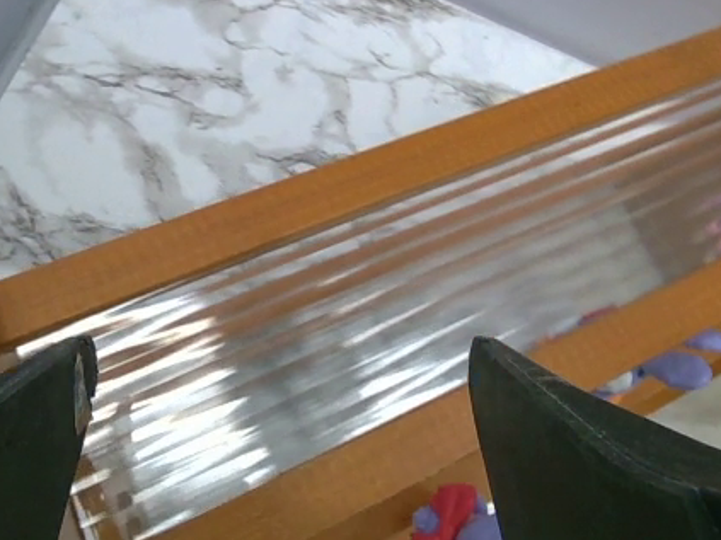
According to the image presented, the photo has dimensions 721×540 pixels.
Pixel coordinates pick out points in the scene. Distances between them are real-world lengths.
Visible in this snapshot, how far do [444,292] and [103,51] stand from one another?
41.8 centimetres

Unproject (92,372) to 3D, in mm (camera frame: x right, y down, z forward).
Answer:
(-62, 24, 149)

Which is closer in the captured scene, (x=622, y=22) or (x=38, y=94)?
(x=38, y=94)

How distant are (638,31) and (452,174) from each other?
0.46 m

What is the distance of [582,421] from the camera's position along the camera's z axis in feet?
0.32

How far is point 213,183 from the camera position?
0.52 m

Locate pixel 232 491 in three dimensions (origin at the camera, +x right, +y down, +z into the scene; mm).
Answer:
(-38, 66, 196)

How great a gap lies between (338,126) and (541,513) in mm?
483

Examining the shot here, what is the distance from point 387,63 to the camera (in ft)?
1.94

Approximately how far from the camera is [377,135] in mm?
569

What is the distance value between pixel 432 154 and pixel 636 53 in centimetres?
48.0

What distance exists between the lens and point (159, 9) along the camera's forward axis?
21.63 inches

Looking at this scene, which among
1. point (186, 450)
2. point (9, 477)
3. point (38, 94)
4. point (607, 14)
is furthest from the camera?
point (607, 14)

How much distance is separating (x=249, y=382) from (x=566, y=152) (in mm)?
148

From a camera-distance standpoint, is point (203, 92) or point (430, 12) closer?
point (203, 92)

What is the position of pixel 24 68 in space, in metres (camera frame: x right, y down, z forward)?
(-0.265, -0.159, 0.506)

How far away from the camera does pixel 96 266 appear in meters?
0.20

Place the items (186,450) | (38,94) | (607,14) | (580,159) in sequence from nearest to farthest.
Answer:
(186,450)
(580,159)
(38,94)
(607,14)

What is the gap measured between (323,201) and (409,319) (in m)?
0.05

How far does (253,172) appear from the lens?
53.1 cm

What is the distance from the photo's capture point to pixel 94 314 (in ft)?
0.64

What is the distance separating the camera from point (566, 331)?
23.8 cm

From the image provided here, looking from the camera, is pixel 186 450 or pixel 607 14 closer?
pixel 186 450
